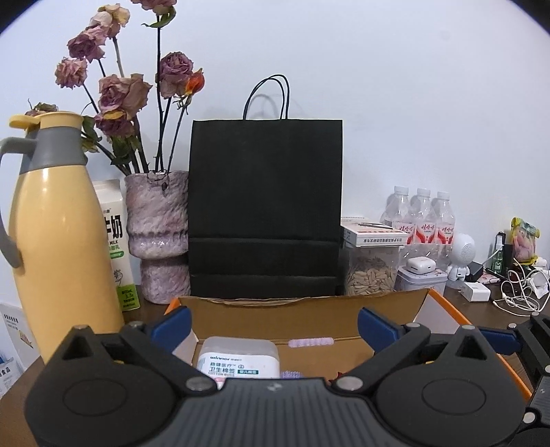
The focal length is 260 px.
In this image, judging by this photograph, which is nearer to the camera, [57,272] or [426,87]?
[57,272]

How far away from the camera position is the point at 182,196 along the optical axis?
0.408 meters

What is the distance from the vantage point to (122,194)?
0.406m

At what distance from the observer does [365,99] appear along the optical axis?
45.3 cm

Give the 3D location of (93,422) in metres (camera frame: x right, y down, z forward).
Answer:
(-0.040, 0.038, 0.035)

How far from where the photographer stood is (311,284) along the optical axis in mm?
428

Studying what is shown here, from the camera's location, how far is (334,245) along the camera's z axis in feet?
1.354

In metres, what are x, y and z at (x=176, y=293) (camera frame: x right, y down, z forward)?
(-0.182, 0.082, 0.440)

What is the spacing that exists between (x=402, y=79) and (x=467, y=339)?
1.962 feet

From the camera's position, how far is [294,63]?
429 millimetres

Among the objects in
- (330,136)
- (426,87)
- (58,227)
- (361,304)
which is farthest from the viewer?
(426,87)

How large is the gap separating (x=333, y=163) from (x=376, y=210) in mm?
199

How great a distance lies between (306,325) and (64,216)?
0.981 feet

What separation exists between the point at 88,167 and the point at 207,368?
1.761 feet

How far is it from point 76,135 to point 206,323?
0.274 meters

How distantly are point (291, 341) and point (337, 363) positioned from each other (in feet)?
0.213

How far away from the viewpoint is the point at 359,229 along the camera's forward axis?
0.394 meters

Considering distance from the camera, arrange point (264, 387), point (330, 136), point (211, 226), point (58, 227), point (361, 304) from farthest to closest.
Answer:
point (211, 226) > point (330, 136) > point (361, 304) > point (58, 227) > point (264, 387)

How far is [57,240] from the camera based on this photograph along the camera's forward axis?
0.181 meters

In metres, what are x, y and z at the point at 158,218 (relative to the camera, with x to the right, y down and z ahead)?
(-0.190, -0.049, 0.385)

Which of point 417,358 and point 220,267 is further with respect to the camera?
point 220,267

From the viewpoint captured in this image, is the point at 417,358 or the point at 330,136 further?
the point at 330,136

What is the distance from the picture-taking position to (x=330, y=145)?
37.3 cm
